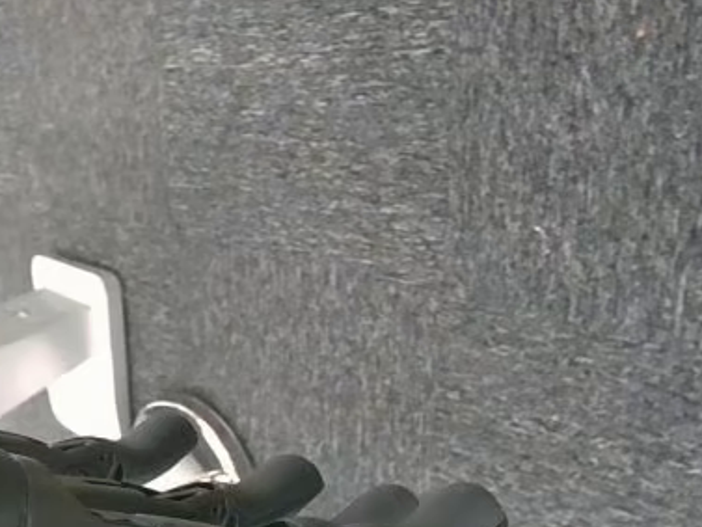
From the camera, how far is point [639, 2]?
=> Seen from the camera, point [639, 2] lies at a depth of 61.9 cm.
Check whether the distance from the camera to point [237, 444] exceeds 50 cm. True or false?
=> true
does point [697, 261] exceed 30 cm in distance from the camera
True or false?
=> true
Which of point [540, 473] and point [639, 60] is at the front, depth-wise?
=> Between point [639, 60] and point [540, 473], the nearer to the camera turns out to be point [639, 60].
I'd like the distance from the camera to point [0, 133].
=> From the viewpoint of this photo, point [0, 133] is 145.6 cm away.
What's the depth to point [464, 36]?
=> Along the camera's viewing axis, point [464, 36] is 73.3 cm out.
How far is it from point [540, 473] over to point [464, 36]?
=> As the crow flies, point [540, 473] to point [464, 36] is 40.5 cm.
